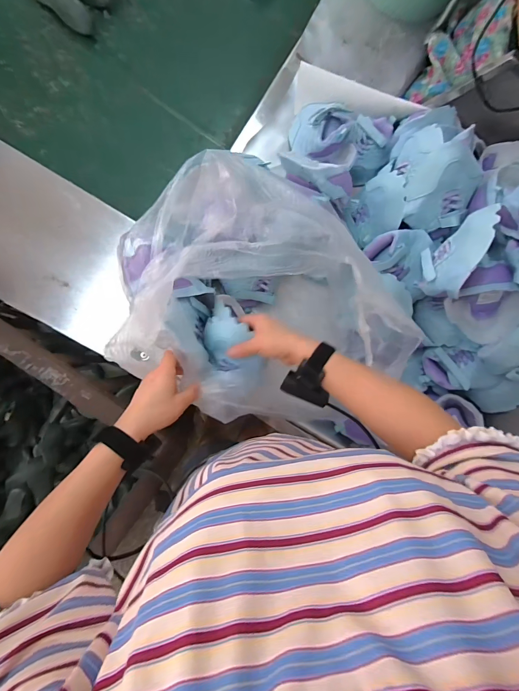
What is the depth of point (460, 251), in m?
0.45
